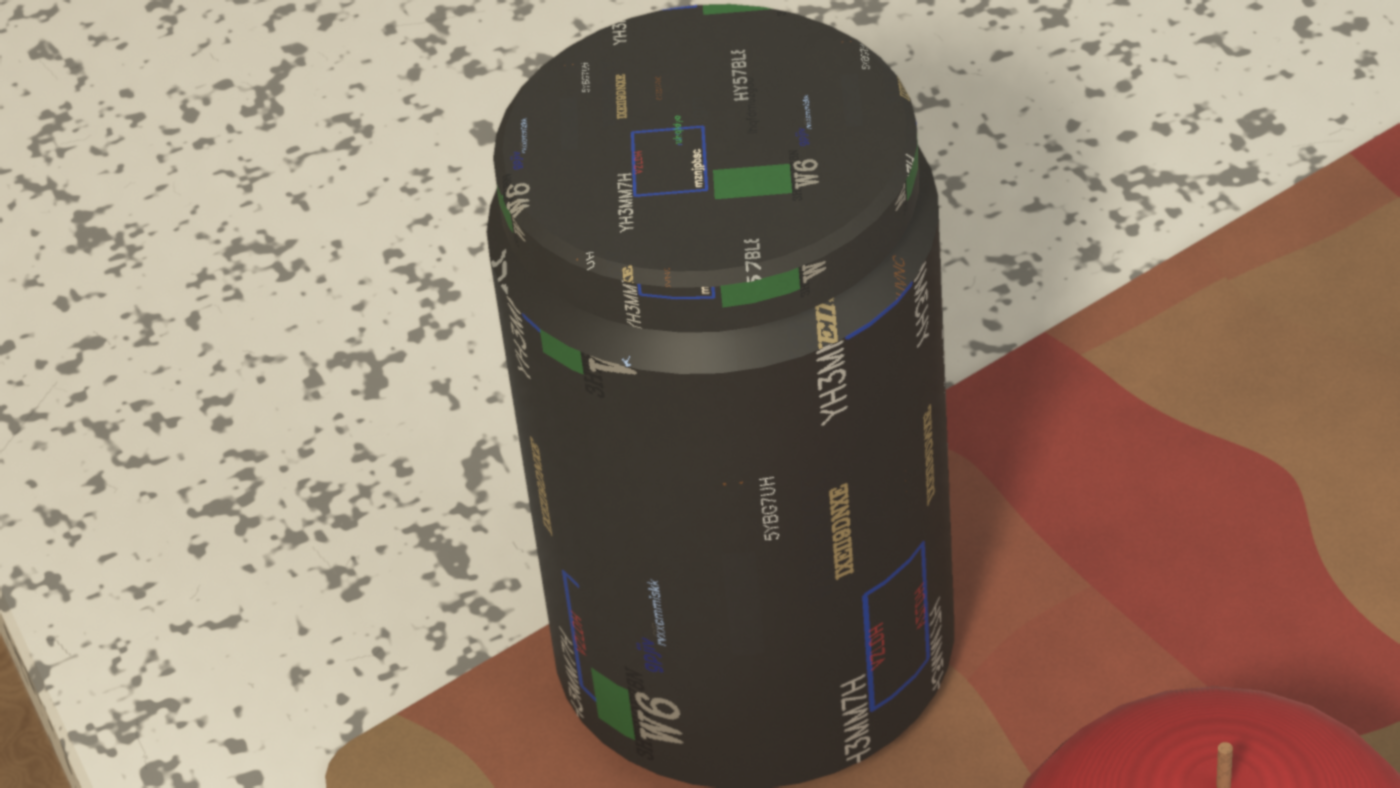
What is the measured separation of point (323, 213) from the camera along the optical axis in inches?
33.66

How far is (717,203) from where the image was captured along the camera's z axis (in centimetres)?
62.9

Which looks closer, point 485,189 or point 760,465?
point 760,465

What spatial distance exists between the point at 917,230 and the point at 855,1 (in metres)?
0.260

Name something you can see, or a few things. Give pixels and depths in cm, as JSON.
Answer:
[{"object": "jar", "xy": [729, 390], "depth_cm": 63.1}]

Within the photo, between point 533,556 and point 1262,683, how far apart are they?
160 mm

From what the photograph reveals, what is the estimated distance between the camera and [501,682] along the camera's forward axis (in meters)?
0.745

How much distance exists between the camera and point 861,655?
693 mm

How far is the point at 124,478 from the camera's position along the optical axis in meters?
0.797

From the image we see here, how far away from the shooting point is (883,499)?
668 millimetres

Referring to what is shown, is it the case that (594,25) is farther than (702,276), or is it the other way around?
(594,25)

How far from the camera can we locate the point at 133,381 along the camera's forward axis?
81.9cm

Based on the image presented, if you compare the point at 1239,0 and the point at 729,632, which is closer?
the point at 729,632

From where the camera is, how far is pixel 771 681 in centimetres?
68.9

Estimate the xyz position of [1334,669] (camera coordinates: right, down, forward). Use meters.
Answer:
(0.131, 0.057, 0.730)

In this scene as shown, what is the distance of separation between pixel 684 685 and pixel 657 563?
35 millimetres

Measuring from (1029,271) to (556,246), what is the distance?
8.69 inches

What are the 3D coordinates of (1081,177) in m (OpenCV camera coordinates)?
(0.091, -0.052, 0.843)
